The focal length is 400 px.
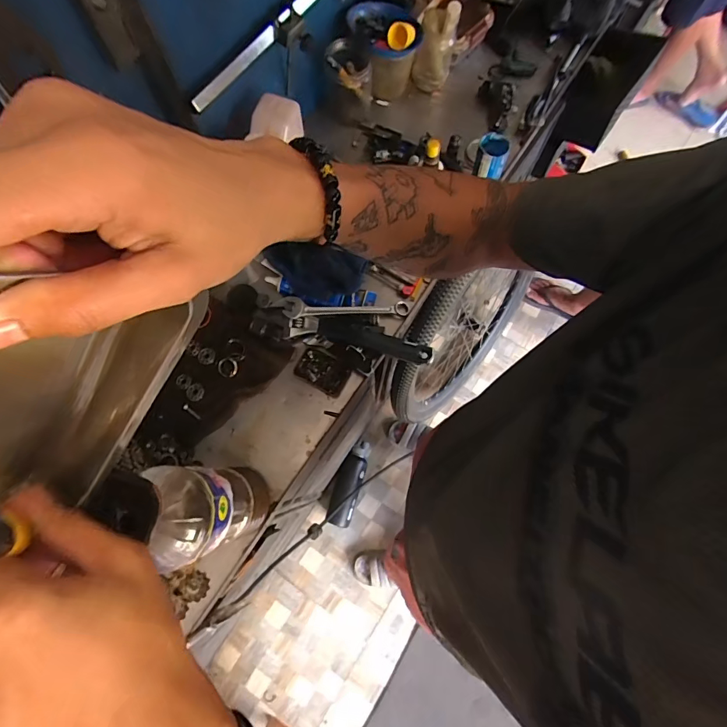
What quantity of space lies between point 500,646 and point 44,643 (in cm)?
30.3

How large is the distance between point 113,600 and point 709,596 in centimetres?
26.8

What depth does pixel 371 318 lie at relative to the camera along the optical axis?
72.9 centimetres

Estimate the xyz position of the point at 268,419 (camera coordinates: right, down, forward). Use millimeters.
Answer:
(-163, 96, 695)

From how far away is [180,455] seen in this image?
2.235 ft

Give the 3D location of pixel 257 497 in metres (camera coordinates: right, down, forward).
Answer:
(-0.171, 0.216, 0.649)

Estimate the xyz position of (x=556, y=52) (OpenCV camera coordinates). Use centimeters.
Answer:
(42.6, -68.9, 89.3)

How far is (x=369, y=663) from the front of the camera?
4.553 feet

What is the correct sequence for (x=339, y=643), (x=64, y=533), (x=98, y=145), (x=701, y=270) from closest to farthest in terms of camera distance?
(x=98, y=145) < (x=64, y=533) < (x=701, y=270) < (x=339, y=643)

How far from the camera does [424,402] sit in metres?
1.41

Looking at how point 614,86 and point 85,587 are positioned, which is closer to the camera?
point 85,587

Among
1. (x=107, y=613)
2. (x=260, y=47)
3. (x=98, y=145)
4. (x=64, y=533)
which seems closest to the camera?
(x=98, y=145)

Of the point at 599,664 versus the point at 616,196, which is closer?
the point at 599,664

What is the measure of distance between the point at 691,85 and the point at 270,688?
9.965ft

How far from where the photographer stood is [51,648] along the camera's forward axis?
6.19 inches

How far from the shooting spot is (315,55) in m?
0.79

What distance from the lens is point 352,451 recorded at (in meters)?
1.51

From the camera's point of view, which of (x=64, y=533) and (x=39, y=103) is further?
(x=64, y=533)

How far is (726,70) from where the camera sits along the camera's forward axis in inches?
70.76

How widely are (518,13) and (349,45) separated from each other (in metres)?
0.41

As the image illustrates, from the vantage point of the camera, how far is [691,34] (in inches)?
63.49

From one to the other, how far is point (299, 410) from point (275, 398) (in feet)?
0.16

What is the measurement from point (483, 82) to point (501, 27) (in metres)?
0.13
